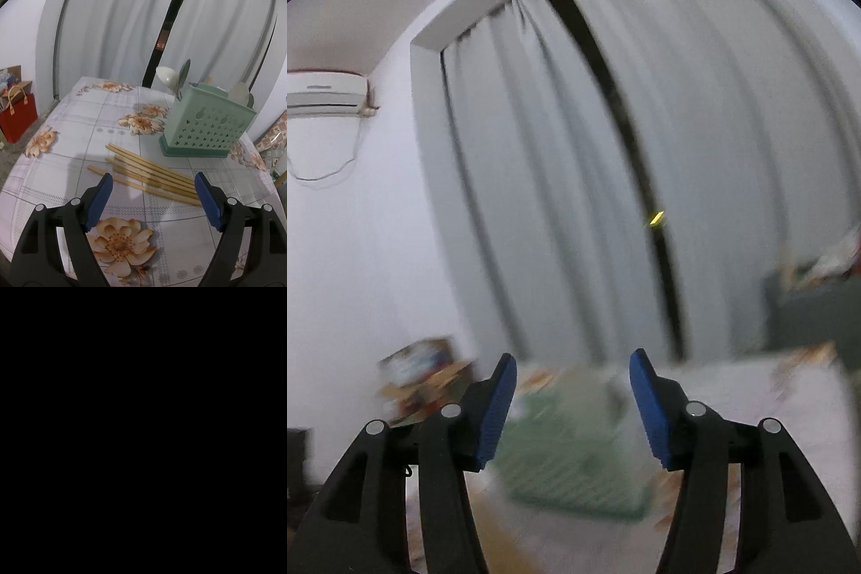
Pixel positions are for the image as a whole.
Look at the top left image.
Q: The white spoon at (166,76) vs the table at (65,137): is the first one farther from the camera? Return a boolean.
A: False
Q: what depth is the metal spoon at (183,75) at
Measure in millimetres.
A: 181 mm.
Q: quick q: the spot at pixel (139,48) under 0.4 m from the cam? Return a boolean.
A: False
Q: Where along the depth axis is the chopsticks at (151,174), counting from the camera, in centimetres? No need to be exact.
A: 22 cm.
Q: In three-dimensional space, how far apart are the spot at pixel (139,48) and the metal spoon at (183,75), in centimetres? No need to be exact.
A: 103 cm.
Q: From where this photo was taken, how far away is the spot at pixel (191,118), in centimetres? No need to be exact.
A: 21 cm.
